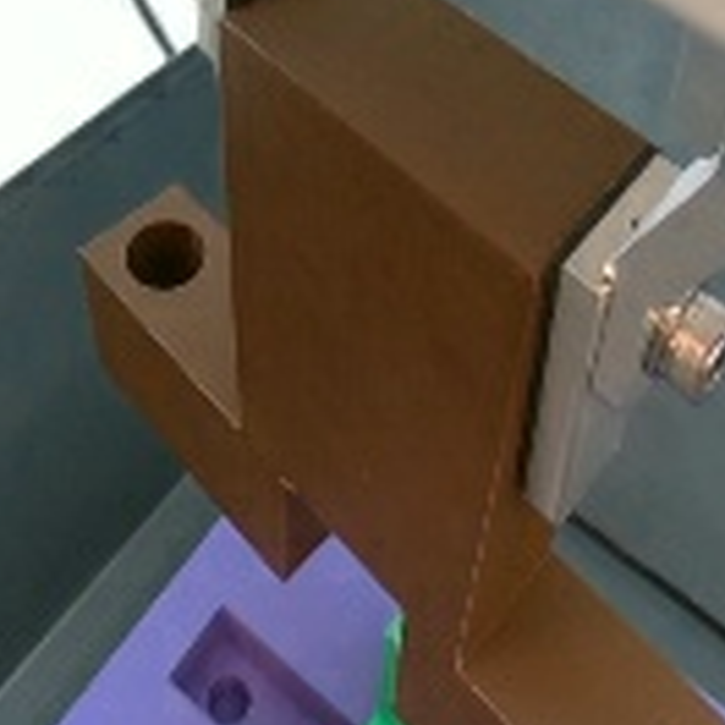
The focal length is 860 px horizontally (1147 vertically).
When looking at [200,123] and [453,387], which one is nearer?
[453,387]

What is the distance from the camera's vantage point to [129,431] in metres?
0.43

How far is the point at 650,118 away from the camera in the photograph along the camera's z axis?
17.62 inches

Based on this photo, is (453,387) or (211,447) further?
(211,447)

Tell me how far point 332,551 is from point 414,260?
0.887ft

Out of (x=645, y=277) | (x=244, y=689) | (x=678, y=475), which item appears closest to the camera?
(x=645, y=277)

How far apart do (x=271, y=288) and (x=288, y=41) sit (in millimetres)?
33

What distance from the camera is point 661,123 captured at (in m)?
0.45

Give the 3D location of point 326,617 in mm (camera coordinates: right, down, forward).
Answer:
(-15, 82, 361)

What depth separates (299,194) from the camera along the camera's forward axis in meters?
0.13

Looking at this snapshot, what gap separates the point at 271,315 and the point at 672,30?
0.36 m

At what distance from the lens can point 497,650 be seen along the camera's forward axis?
0.520 ft

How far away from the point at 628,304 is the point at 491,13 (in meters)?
0.40

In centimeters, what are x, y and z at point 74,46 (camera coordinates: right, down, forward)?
(-14.0, -11.4, 43.2)

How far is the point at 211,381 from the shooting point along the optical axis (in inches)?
7.42

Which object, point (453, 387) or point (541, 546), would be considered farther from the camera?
point (541, 546)

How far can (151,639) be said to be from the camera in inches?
13.79

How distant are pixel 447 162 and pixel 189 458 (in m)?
0.11

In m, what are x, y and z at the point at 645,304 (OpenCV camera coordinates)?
(0.035, -0.005, 0.108)

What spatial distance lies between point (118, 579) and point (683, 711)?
1.082 ft

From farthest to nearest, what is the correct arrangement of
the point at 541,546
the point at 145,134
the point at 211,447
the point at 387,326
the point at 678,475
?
the point at 678,475, the point at 145,134, the point at 211,447, the point at 541,546, the point at 387,326

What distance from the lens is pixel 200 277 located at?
0.676 feet

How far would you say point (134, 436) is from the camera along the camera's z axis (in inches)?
17.08
